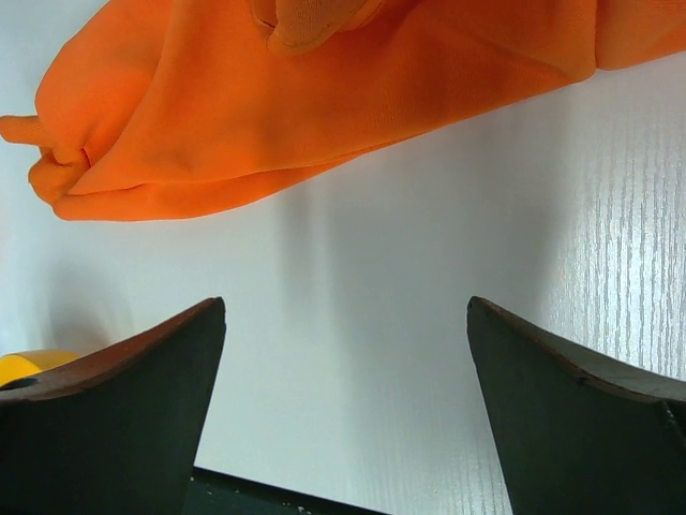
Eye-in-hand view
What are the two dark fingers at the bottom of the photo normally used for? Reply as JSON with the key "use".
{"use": "gripping and picking up objects"}
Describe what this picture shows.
A bunched-up piece of orange fabric lies on a shiny white surface, with two dark gripper fingers in the foreground and part of something yellow at the left edge.
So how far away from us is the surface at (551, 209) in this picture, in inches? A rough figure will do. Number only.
8
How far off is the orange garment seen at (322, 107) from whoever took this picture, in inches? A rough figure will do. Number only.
9
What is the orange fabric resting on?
The orange fabric is resting on a glossy white surface.
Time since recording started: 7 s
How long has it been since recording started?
It has been 7 seconds since recording started.
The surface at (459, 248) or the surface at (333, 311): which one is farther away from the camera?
surface at (333, 311)
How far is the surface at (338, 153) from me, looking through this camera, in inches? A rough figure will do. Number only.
9
